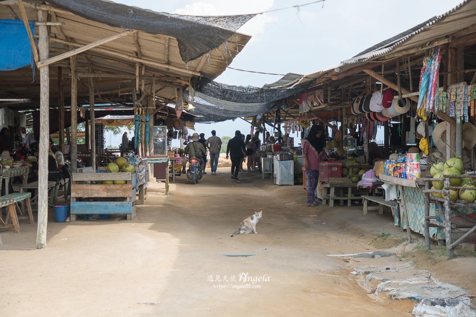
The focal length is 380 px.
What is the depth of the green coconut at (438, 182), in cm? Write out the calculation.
Opposite edges: (438, 171), (441, 190)
Physical size ≈ 24.0 cm
Size in pixels = √((441 - 438)² + (190 - 171)²) = 19 px
Depth = focal length · physical size / size in pixels = 380 · 24.0 / 19 = 480.0 cm
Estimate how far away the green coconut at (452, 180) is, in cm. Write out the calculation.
Opposite edges: (451, 166), (451, 186)
Physical size ≈ 24.9 cm
Size in pixels = 186 - 166 = 20 px
Depth = focal length · physical size / size in pixels = 380 · 24.9 / 20 = 473.1 cm
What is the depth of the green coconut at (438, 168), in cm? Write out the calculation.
Opposite edges: (430, 171), (444, 164)
Physical size ≈ 22.2 cm
Size in pixels = √((444 - 430)² + (171 - 164)²) = 16 px
Depth = focal length · physical size / size in pixels = 380 · 22.2 / 16 = 527.2 cm
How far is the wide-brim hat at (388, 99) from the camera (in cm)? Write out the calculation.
Opposite edges: (389, 87), (385, 108)
Physical size ≈ 41.3 cm
Size in pixels = √((389 - 385)² + (108 - 87)²) = 21 px
Depth = focal length · physical size / size in pixels = 380 · 41.3 / 21 = 747.3 cm
